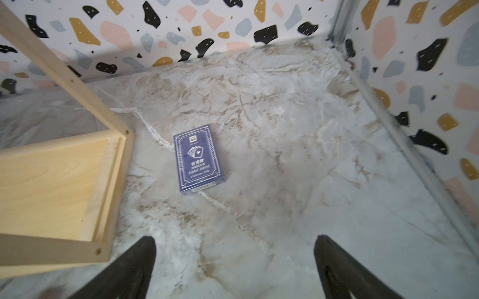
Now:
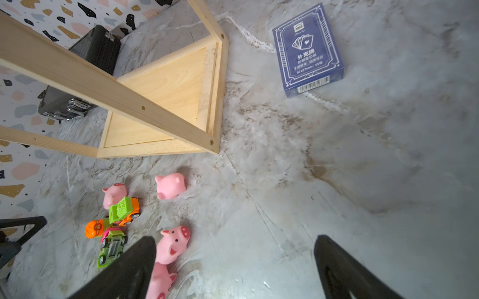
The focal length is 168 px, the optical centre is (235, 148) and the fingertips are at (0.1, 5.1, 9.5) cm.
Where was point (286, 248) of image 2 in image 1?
out of view
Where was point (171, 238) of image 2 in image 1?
out of view
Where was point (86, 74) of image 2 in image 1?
out of view
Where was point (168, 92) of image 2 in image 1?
[47, 185]
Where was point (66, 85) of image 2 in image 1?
out of view
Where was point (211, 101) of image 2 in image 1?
[105, 199]
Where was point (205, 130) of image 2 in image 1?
[92, 237]
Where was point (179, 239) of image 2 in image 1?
out of view
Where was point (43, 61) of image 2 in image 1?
out of view
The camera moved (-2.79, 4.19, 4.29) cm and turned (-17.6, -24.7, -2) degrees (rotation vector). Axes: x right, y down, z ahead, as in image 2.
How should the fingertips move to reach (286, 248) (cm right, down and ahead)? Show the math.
Match in image 1: out of view, so can't triangulate
Depth by eye ≈ 16.5 cm
Right of the camera ≈ 5.0 cm
Down from the camera ≈ 9.2 cm
From the fingertips = (right, down, depth) − fingertips = (5.0, 9.2, 16.5) − (0.1, 5.1, 9.5) = (4.9, 4.1, 7.0) cm
Would closing now pinch that exact spot? no
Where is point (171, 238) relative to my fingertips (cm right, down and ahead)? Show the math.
Match in image 1: out of view, so can't triangulate
Depth by eye ≈ 20.6 cm
Right of the camera ≈ -7.9 cm
Down from the camera ≈ 10.4 cm
From the fingertips = (right, down, depth) − fingertips = (-7.9, 10.4, 20.6) − (0.1, 5.1, 9.5) = (-8.0, 5.3, 11.1) cm
Would closing now pinch that exact spot? no
